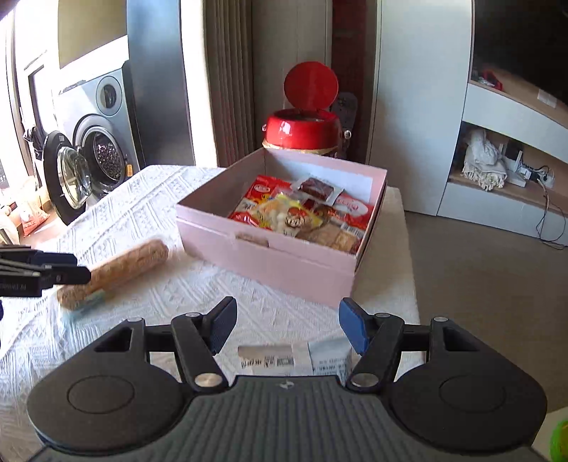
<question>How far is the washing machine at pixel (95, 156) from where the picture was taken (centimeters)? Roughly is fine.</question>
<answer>Around 112 cm</answer>
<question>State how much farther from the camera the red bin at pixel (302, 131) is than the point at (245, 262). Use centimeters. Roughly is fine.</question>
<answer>Around 46 cm</answer>
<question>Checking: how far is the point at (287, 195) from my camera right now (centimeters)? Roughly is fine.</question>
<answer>Around 32 cm</answer>
